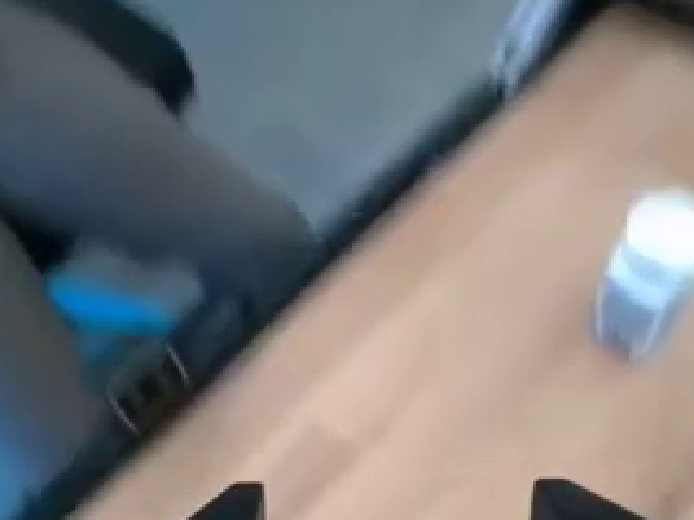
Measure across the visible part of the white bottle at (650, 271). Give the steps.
Actual size ≈ 4.1 cm
Opposite edges: (613, 256), (692, 288)
Size in the image = √((692 - 613)² + (288 - 256)²) = 85 px
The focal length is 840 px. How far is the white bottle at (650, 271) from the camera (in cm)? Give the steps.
Depth = focal length · actual size / size in the image = 840 · 4.1 / 85 = 40.5 cm
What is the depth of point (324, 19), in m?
1.688
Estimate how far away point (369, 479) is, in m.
0.456
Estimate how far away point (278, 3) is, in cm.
172.9
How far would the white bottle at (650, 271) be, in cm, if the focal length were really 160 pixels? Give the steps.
Depth = focal length · actual size / size in the image = 160 · 4.1 / 85 = 7.7 cm
